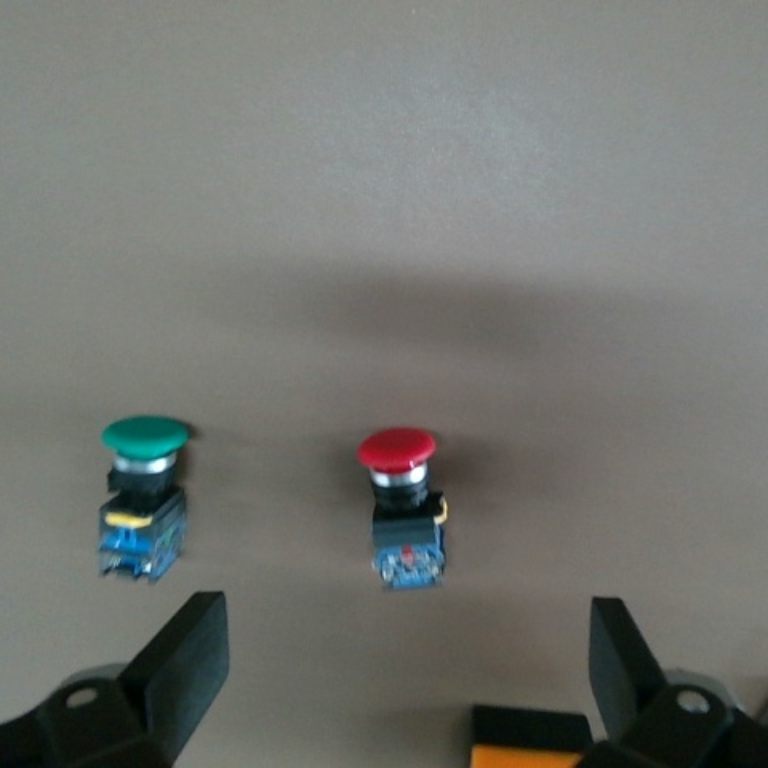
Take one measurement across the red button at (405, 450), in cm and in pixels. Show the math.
Physical size ≈ 3.7 cm
Edges: (359, 450), (434, 450)
Apparent size = 434 - 359 = 75 px
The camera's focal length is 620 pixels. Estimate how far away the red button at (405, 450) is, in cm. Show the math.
Distance from the camera = focal length * physical size / apparent size = 620 * 3.7 / 75 = 30.6 cm
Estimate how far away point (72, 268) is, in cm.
30.2
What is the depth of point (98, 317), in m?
0.308
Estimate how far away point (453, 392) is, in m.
0.319
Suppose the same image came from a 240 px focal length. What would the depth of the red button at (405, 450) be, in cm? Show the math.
Distance from the camera = focal length * physical size / apparent size = 240 * 3.7 / 75 = 11.8 cm
